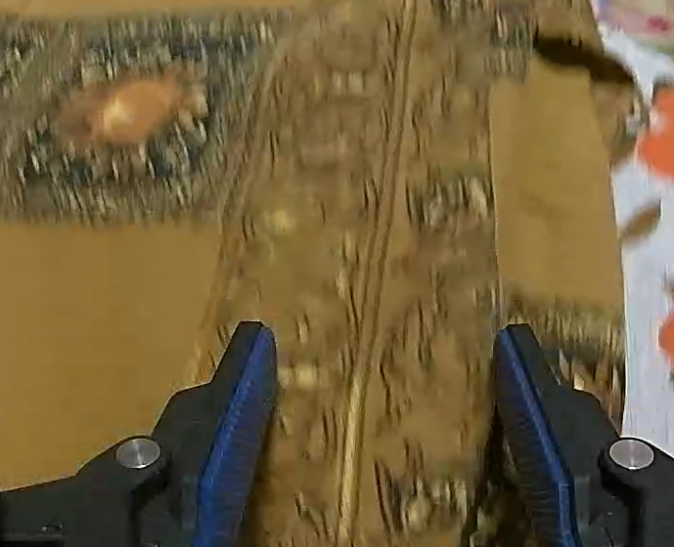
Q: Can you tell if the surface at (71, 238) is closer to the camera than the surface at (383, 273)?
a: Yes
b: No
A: b: No
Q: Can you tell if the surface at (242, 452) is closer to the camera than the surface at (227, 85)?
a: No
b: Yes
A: b: Yes
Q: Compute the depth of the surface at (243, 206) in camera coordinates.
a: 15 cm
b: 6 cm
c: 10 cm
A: a: 15 cm
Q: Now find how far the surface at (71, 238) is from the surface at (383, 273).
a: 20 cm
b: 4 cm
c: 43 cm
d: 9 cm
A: d: 9 cm
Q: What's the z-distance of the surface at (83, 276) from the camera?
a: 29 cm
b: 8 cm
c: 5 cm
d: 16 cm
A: d: 16 cm
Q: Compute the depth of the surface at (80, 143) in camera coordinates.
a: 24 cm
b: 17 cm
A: b: 17 cm
